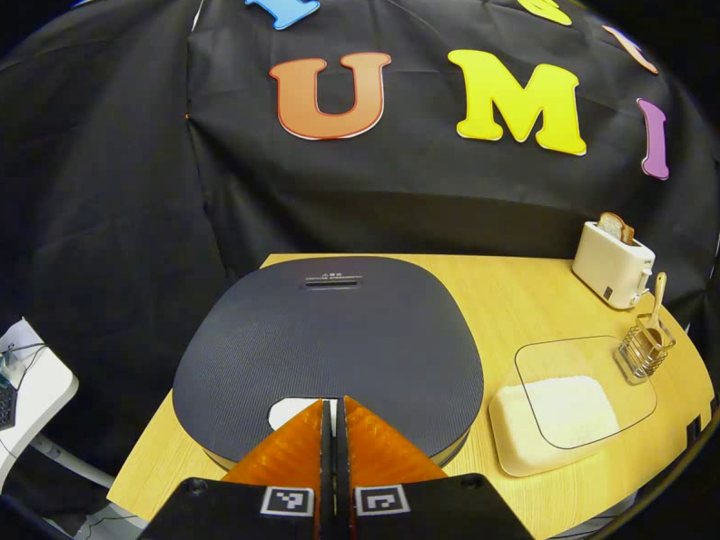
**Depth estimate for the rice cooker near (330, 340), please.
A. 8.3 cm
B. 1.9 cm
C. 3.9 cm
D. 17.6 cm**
D.

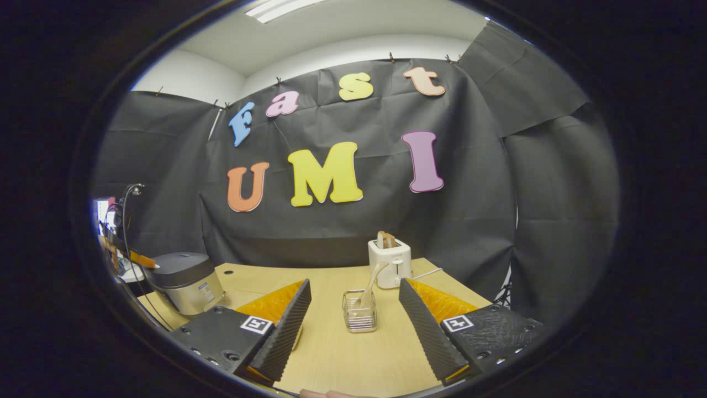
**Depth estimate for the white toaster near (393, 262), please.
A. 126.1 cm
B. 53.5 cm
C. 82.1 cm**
B.

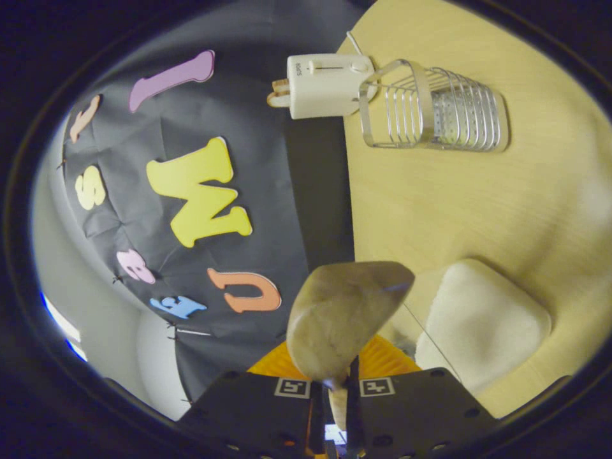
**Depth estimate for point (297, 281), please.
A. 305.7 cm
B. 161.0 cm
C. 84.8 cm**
C.

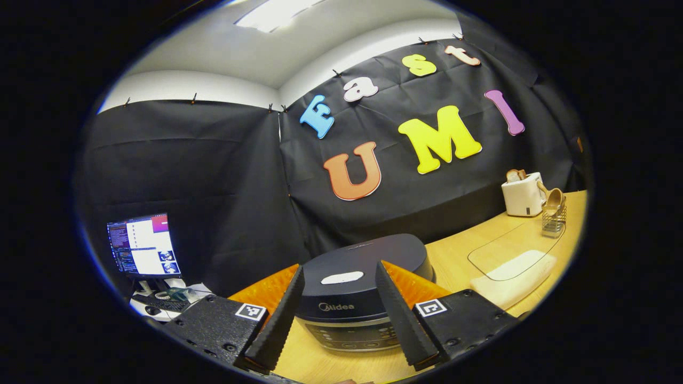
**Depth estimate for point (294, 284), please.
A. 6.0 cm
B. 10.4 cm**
B.

